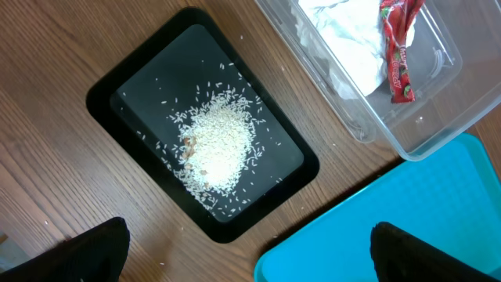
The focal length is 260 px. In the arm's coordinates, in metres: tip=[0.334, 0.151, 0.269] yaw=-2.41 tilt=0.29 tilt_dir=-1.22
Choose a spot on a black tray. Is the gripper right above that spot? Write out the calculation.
Black tray: pixel (164, 78)
Spot straight below the gripper: (230, 129)
Gap right in the image ~ -0.089 m
Gap up in the image ~ 0.068 m
Image right, in the arm's axes = (cos(yaw), sin(yaw)) = (cos(-2.41), sin(-2.41)) = (-0.744, -0.668)
Image up, in the arm's axes = (-sin(yaw), cos(yaw)) = (0.668, -0.744)
Move = gap right * image right + gap up * image up = -0.089 * (-0.744, -0.668) + 0.068 * (0.668, -0.744) = (0.112, 0.009) m
Goal = tip + move = (0.334, 0.151) + (0.112, 0.009) = (0.446, 0.160) m
Length of the move = sqrt(0.112**2 + 0.009**2) = 0.112 m
Lined up (within 0.02 m)? 0.112 >= 0.02, so no
